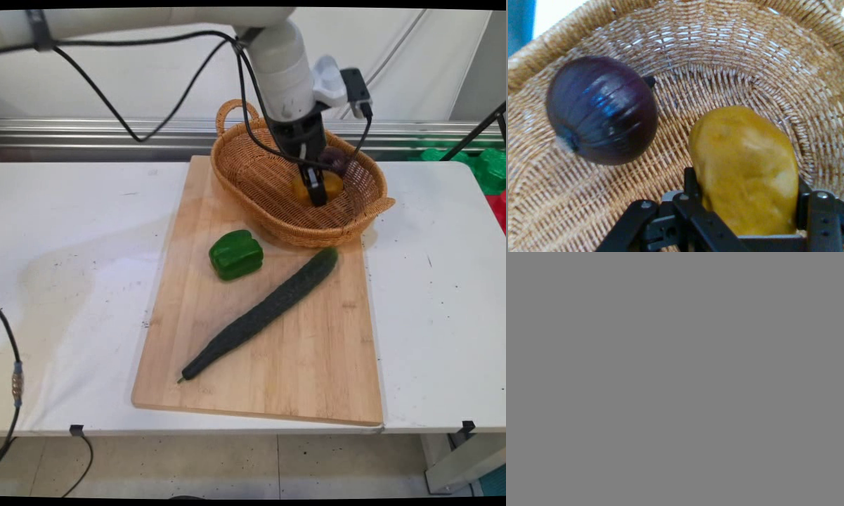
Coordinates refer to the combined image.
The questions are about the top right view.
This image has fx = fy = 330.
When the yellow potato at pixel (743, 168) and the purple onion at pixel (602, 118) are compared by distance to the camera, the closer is the yellow potato.
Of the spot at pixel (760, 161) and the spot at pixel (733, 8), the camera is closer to the spot at pixel (760, 161).
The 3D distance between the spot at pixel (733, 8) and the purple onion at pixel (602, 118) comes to 11.3 centimeters.
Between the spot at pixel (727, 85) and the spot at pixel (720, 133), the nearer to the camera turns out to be the spot at pixel (720, 133).
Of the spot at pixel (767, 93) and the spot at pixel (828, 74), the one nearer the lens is the spot at pixel (828, 74).
